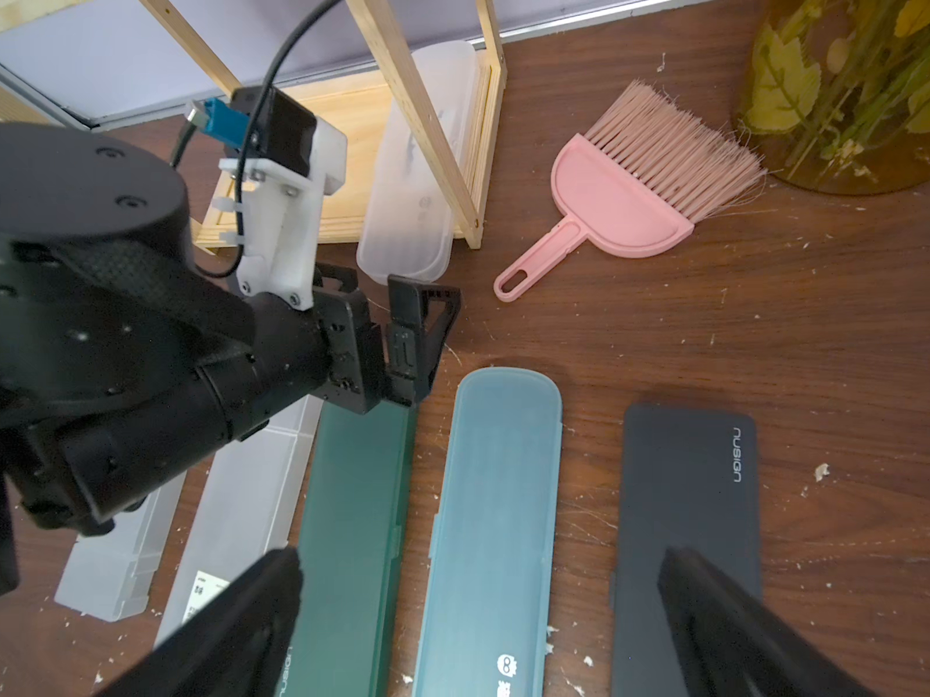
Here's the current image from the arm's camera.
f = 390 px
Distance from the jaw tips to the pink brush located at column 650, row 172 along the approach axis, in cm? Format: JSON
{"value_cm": 26.9}
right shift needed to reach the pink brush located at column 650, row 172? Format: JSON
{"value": true}
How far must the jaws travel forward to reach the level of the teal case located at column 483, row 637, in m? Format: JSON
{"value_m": 0.073}
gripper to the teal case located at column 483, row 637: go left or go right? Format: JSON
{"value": "right"}
